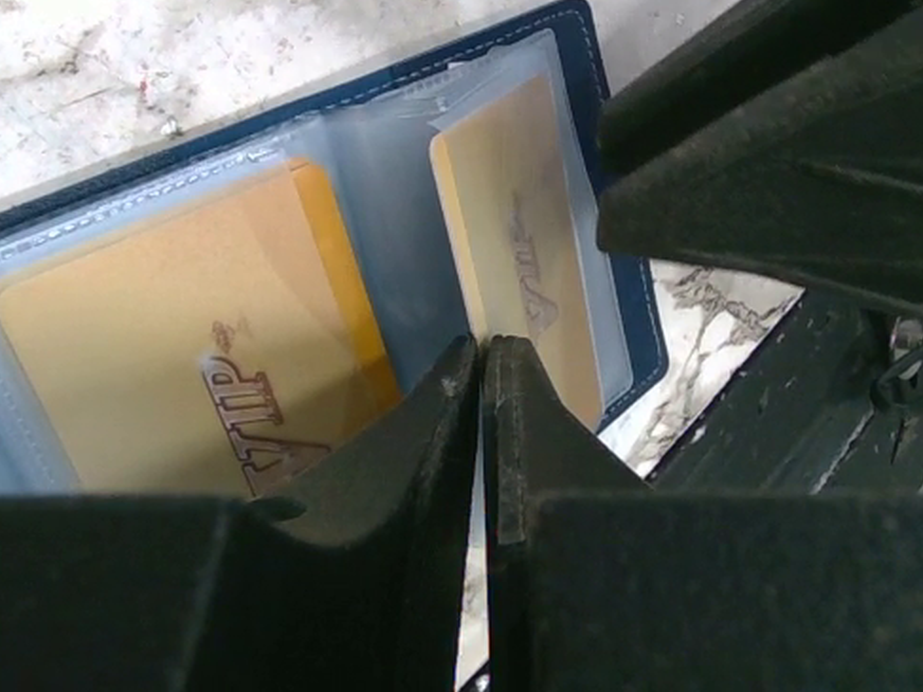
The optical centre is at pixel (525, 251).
[request] Starting at the gripper's fingertips, how far do you go along each camera axis (x right, y down, z forward) to get to the gold card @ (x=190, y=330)? Answer in metres as x, y, z.
[reply] -0.045, -0.006, -0.020
